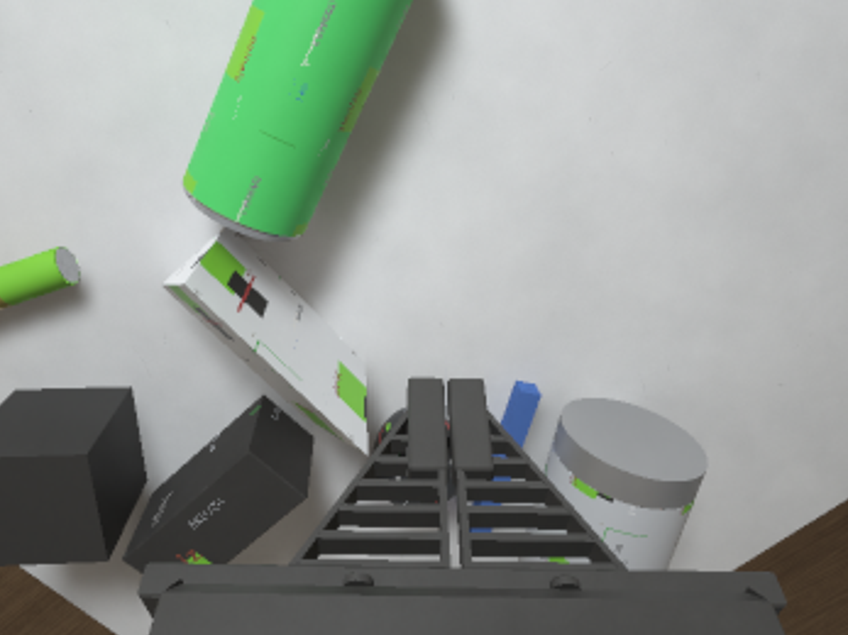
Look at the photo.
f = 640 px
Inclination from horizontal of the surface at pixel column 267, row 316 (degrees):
90
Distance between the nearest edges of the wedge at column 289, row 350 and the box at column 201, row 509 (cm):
0.4
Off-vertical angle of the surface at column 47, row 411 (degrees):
0
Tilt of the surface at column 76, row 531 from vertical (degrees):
90
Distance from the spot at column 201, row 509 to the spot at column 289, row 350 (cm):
9.3
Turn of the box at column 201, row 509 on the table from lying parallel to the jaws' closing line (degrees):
43
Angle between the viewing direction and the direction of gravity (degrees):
24
